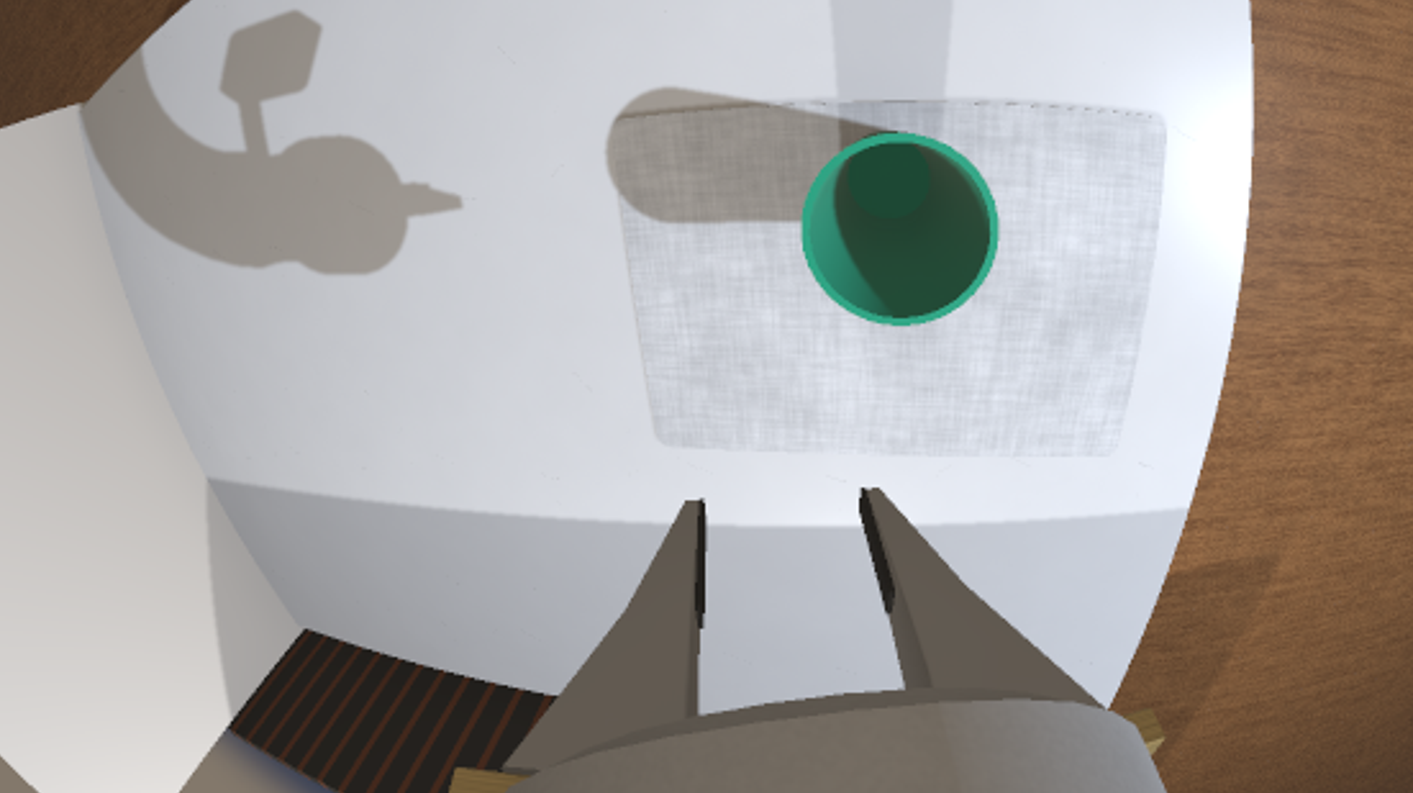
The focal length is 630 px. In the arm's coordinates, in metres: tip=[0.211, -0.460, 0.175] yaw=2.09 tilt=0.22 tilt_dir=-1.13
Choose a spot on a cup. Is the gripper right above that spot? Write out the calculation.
Cup: pixel (898, 229)
Where the gripper would land: (837, 224)
Offset right in the picture: about 0.031 m
Offset up in the picture: about 0.004 m
Picture right, in the arm's axes = (cos(yaw), sin(yaw)) = (cos(2.09), sin(2.09)) = (-0.496, 0.868)
Picture up, in the arm's axes = (-sin(yaw), cos(yaw)) = (-0.868, -0.496)
Move = offset right * picture right + offset up * picture up = 0.031 * (-0.496, 0.868) + 0.004 * (-0.868, -0.496) = (-0.019, 0.025) m
Target = tip + move = (0.211, -0.460) + (-0.019, 0.025) = (0.192, -0.435) m
Distance to move = sqrt((-0.019)^2 + 0.025^2) = 0.031 m
Lined up (within 0.02 m)? 0.031 >= 0.02, so no
